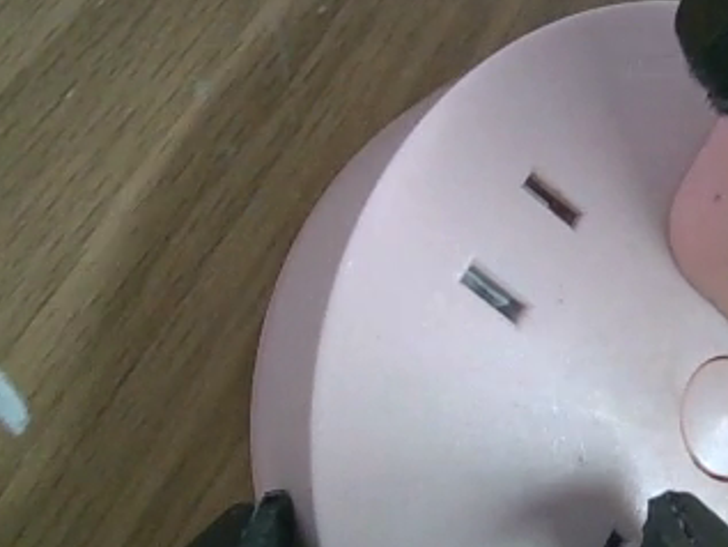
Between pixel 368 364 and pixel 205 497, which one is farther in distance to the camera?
pixel 205 497

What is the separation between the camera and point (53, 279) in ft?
0.357

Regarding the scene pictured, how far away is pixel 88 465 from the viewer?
4.25 inches

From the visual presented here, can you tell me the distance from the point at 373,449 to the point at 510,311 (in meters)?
0.020

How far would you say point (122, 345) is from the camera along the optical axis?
11.0 cm

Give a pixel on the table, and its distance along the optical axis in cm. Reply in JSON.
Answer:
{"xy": [24, 19], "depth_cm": 11.0}

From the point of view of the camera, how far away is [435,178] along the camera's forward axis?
0.094 m

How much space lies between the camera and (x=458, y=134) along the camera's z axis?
9.5 cm

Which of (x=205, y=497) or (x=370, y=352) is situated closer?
(x=370, y=352)

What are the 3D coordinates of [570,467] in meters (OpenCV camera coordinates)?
(0.022, 0.021, 0.095)

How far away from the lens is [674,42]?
0.338 ft

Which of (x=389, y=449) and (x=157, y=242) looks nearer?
(x=389, y=449)

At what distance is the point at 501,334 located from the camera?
9.4 cm

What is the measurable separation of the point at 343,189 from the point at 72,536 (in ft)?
0.164

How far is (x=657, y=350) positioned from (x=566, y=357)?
0.012 m

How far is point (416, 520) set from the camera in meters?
0.090

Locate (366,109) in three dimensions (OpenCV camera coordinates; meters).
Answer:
(0.001, -0.022, 0.122)

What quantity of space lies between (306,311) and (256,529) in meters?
0.022
